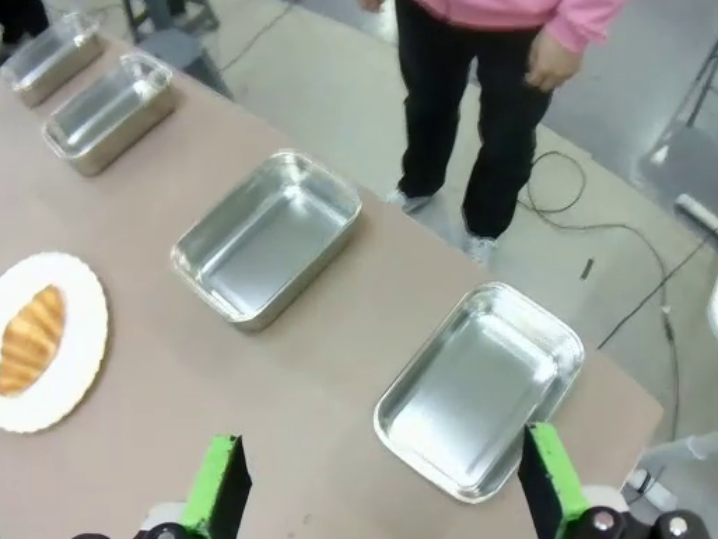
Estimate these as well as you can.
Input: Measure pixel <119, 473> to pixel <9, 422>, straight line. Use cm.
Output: About 15.7 cm, straight-line.
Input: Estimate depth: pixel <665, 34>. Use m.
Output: The depth is 2.098 m.
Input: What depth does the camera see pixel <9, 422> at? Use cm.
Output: 45.6 cm or so.
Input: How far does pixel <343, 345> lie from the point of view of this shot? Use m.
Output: That's 0.501 m.
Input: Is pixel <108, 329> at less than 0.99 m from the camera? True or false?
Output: true
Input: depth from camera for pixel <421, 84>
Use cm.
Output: 112.6 cm from the camera.
